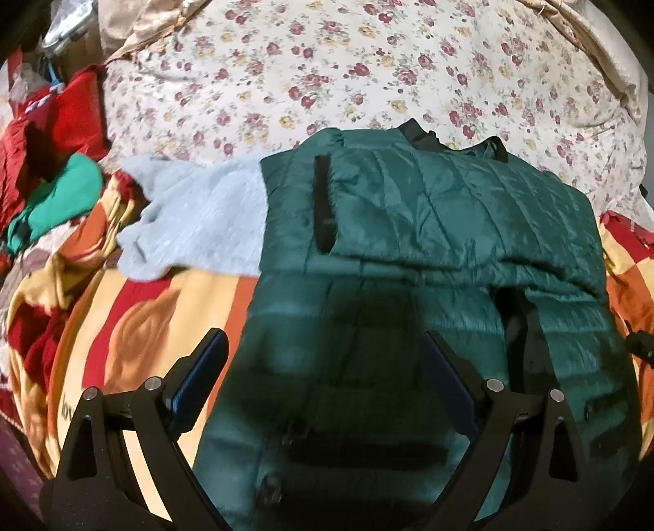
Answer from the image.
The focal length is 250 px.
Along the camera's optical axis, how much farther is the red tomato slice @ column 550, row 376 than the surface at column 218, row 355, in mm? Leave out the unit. Not found.
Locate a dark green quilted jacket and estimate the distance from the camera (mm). column 429, row 213, 206 mm
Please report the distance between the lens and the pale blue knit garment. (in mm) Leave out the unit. 260
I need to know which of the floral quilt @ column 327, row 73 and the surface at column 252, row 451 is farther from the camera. floral quilt @ column 327, row 73
